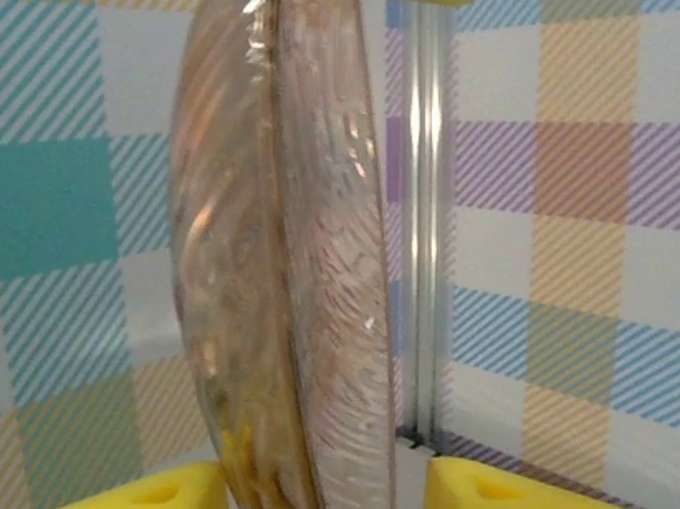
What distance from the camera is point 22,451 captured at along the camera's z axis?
437 millimetres

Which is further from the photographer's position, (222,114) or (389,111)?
(389,111)

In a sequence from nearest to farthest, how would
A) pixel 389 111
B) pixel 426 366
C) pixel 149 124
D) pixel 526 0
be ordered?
1. pixel 149 124
2. pixel 526 0
3. pixel 389 111
4. pixel 426 366

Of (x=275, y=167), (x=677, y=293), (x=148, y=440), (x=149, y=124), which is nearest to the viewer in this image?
(x=275, y=167)

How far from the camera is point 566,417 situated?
25.56 inches

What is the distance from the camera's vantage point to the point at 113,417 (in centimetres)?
48.5

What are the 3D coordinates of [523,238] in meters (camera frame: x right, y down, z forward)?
(0.182, -0.016, 0.650)

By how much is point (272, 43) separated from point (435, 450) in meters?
0.728

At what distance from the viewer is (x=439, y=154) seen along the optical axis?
684 mm

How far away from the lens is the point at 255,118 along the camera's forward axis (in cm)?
7.2

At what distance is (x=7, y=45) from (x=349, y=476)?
385 mm

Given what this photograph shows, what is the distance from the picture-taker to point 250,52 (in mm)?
75

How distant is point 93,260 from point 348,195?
351 mm

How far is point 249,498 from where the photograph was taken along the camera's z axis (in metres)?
0.082

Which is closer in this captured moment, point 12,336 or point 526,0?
point 12,336

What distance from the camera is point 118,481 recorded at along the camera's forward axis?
494mm

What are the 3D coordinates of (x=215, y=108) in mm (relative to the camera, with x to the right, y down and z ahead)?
(-15, -17, 76)

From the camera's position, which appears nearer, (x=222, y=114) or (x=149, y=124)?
(x=222, y=114)

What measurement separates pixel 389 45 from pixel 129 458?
45.7 centimetres

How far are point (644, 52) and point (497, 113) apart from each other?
0.473 ft

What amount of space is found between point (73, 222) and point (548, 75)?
17.02 inches

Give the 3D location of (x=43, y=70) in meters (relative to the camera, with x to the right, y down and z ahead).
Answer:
(-0.192, -0.120, 0.413)

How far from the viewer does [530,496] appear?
7.8cm
